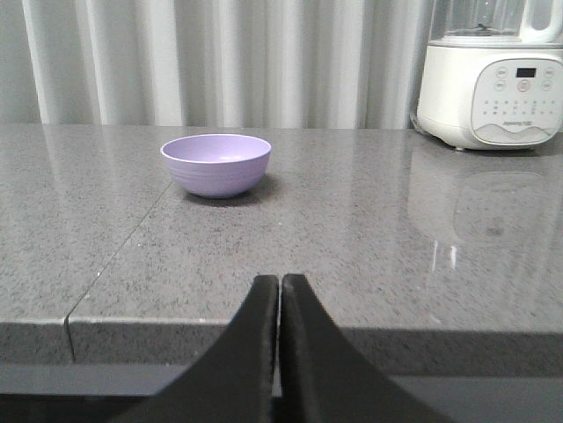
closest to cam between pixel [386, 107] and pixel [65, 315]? pixel [65, 315]
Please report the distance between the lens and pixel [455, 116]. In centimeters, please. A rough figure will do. about 71 centimeters
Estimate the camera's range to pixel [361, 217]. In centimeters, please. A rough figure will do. about 48 centimeters
